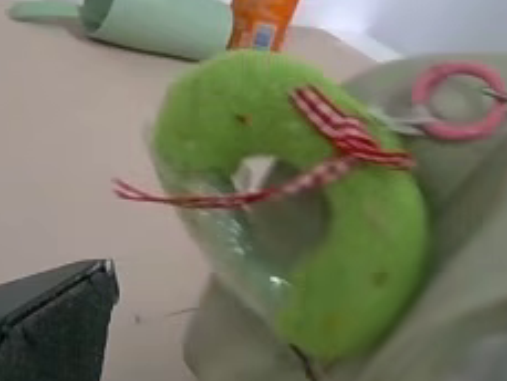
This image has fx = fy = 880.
What's the biggest dimension of the small lime-green fuzzy plush keychain at <235, 109>?
A) 7.0cm
B) 13.0cm
C) 3.7cm
D) 2.0cm
A
How wide is the small lime-green fuzzy plush keychain at <235, 109>, so I know how far to open the claw?
A) 3.3cm
B) 4.9cm
C) 11.0cm
D) 7.3cm
B
Estimate the camera's range to the red checked ribbon at <348, 136>.
A) 18.2cm
B) 3.7cm
C) 10.8cm
D) 6.3cm
A
